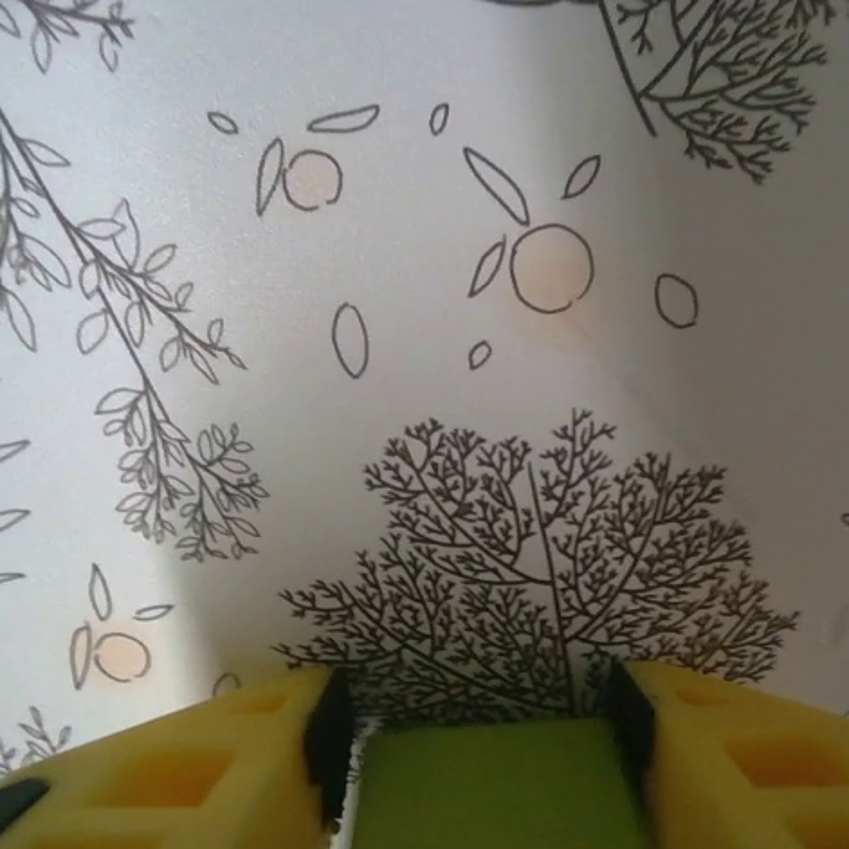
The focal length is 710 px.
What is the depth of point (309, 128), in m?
0.068
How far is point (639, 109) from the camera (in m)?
0.068
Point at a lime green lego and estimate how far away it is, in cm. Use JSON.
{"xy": [494, 790], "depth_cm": 8.0}
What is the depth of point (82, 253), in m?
0.072
